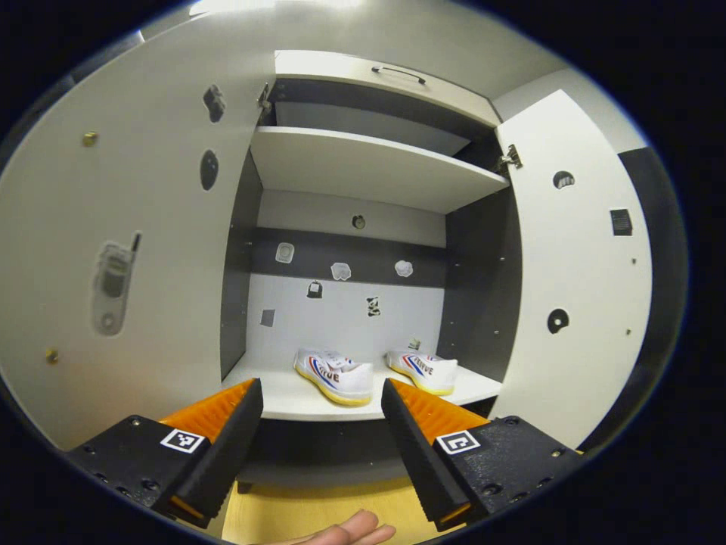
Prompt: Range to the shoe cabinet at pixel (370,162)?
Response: 40.4 centimetres

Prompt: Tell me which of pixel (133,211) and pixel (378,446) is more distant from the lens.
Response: pixel (378,446)

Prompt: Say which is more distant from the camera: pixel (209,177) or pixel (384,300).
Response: pixel (384,300)

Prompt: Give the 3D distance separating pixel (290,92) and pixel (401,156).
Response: 28.5 centimetres

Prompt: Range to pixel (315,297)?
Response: 53.2 centimetres

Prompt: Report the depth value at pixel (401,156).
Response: 37.3 centimetres

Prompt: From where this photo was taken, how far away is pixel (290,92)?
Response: 35.0 centimetres

